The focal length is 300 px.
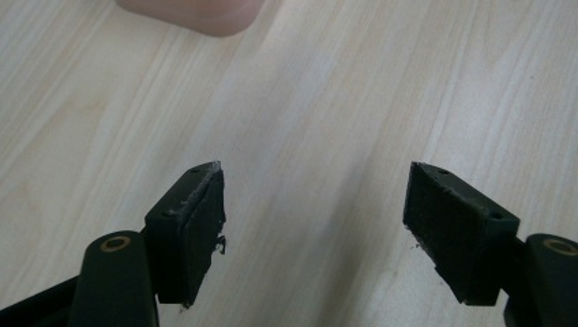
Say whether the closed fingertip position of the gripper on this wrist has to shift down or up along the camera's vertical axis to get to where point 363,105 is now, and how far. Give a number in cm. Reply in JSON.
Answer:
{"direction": "up", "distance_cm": 3.6}

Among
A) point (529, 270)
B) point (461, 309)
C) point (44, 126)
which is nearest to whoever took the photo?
point (529, 270)

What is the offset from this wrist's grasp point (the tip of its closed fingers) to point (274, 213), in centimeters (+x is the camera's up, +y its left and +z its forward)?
(-1.5, 1.6, 2.1)

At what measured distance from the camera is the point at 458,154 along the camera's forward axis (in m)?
0.14

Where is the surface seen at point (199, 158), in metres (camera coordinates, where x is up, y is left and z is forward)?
(0.002, 0.043, 0.141)

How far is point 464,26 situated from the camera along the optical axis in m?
0.15

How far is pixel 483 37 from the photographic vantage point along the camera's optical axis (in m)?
0.15

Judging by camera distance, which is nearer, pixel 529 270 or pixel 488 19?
pixel 529 270

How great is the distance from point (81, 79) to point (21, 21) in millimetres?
53

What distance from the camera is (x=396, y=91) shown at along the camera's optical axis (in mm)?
144

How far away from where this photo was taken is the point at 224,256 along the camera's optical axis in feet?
0.43

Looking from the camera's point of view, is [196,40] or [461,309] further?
[196,40]

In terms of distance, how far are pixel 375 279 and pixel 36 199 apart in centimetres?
16.3

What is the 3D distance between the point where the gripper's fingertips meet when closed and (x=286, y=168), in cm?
2.8

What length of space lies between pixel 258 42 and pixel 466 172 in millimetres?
119

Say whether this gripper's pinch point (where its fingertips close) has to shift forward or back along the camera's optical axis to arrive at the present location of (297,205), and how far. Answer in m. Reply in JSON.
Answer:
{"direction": "forward", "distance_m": 0.021}

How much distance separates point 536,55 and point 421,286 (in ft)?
0.41

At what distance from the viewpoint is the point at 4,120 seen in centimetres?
15.0

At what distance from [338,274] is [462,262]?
0.06m

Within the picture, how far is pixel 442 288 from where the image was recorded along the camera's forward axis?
0.12m

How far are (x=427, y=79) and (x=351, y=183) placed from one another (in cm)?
6.4

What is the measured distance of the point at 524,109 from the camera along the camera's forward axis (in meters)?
0.14

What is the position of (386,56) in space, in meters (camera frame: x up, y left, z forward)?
(0.054, -0.049, 0.147)

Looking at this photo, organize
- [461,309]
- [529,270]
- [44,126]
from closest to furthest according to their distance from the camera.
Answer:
[529,270]
[461,309]
[44,126]

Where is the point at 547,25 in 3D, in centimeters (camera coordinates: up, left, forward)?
(6.9, -12.8, 14.6)

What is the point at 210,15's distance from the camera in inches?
5.51

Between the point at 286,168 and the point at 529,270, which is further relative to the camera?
the point at 286,168
